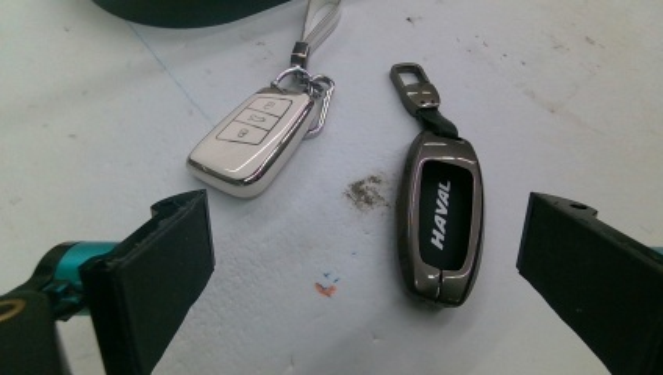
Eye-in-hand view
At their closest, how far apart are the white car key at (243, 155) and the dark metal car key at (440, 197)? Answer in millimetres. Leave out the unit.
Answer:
36
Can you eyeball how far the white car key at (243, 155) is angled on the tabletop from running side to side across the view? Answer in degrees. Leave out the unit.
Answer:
60
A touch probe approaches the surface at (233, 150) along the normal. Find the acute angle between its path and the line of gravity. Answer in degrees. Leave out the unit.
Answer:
9
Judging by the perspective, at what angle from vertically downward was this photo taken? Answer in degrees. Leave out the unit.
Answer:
31
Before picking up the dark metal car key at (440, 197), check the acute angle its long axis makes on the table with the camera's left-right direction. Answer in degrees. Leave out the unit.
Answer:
85
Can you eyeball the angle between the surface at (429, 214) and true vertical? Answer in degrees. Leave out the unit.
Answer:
85
